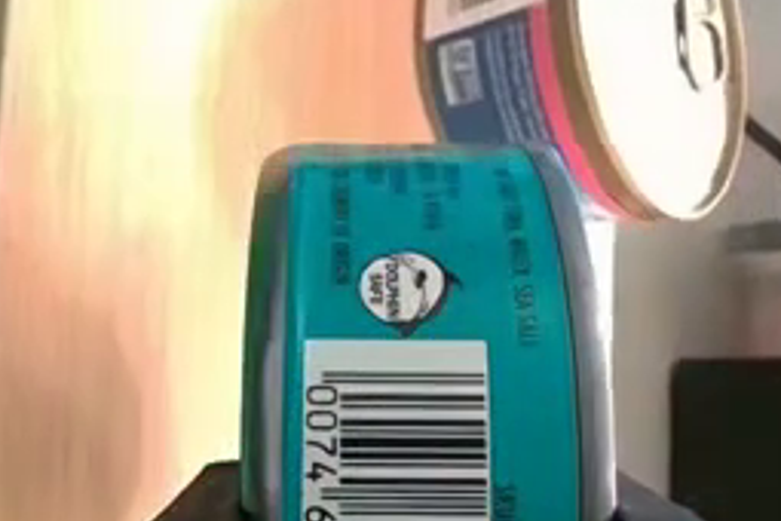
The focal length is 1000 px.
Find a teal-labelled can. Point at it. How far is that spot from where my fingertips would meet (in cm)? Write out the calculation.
Where the fingertips would meet: at (427, 516), depth ≈ 10.9 cm
Teal-labelled can: at (430, 464), depth ≈ 8.9 cm
Ahead = object depth - fingertip depth = 8.9 - 10.9 = -2.0 cm
Right of the fingertips ≈ -0.2 cm
Down from the fingertips ≈ -0.8 cm
Total distance = √(ahead² + right² + down²) = √((-2.0)² + (-0.2)² + (-0.8)²) = 2.2 cm
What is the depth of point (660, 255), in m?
2.545
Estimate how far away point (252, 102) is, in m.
0.191
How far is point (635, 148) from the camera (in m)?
0.214
